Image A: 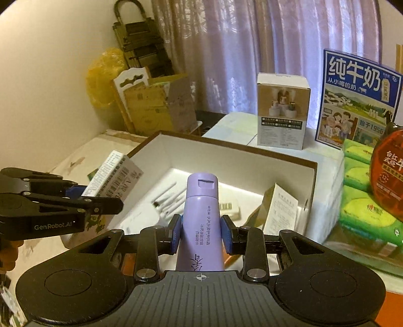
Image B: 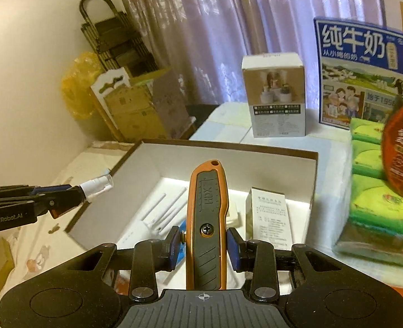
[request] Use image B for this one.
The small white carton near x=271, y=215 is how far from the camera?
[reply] 28.3 cm.
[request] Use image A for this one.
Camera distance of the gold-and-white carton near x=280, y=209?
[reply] 28.8 cm.
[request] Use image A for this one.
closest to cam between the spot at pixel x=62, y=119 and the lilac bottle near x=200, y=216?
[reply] The lilac bottle near x=200, y=216.
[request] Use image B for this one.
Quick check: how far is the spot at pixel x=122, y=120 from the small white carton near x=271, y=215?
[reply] 119.4 cm.
